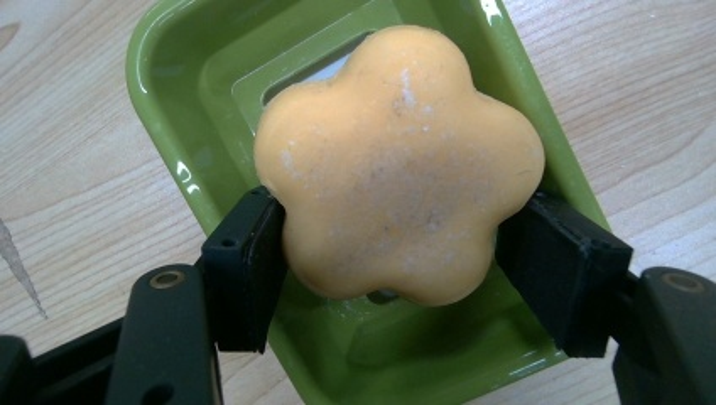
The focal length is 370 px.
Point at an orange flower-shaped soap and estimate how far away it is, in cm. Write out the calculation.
Pixel: (401, 159)
Endpoints: (300, 84), (484, 272)
Size in pixels = sqrt((484 - 300)^2 + (272 - 84)^2) = 263 px
Actual size: about 5.4 cm
Distance = focal length * actual size / size in pixels = 370 * 5.4 / 263 = 7.6 cm
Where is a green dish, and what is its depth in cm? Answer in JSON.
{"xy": [220, 53], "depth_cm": 11.4}
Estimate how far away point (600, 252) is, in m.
0.065
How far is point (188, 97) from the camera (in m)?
0.109
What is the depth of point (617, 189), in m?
0.121
